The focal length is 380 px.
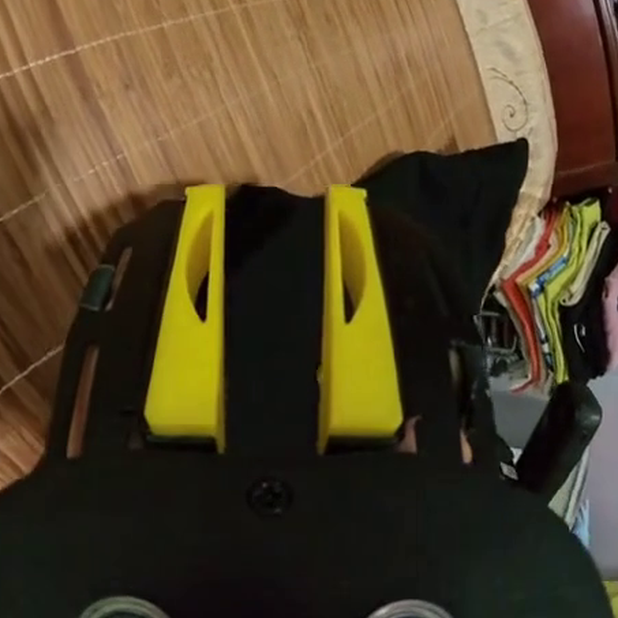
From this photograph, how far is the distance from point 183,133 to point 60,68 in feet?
0.29

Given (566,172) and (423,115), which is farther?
(566,172)

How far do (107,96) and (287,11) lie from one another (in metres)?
0.19

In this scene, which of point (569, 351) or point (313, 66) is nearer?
point (313, 66)

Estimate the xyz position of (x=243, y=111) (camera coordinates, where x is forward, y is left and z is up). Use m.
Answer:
(0.249, 0.046, 0.140)

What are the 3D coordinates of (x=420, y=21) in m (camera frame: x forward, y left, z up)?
(0.455, -0.183, 0.413)

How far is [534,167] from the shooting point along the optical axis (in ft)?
2.66

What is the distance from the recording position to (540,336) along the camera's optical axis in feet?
3.16

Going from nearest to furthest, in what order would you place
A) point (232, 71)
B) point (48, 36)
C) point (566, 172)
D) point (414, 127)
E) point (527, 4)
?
1. point (48, 36)
2. point (232, 71)
3. point (414, 127)
4. point (527, 4)
5. point (566, 172)

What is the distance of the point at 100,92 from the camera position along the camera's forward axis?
6.69 inches

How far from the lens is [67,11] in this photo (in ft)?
0.46

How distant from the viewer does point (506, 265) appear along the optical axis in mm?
901

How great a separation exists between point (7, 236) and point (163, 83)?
13.1 centimetres

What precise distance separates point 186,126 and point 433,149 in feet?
1.31

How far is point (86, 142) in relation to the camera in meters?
0.17

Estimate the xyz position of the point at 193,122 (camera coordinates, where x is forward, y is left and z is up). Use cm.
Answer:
(22.0, 7.5, 11.8)

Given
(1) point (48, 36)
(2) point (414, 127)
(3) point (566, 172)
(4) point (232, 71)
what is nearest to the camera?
(1) point (48, 36)

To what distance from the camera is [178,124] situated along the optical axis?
21.2 cm

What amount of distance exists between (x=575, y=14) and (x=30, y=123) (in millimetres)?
1093

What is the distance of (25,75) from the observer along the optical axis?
0.447ft

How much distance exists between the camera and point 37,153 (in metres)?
0.15

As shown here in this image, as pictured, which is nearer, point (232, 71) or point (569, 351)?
point (232, 71)

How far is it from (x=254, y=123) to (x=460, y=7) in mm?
649
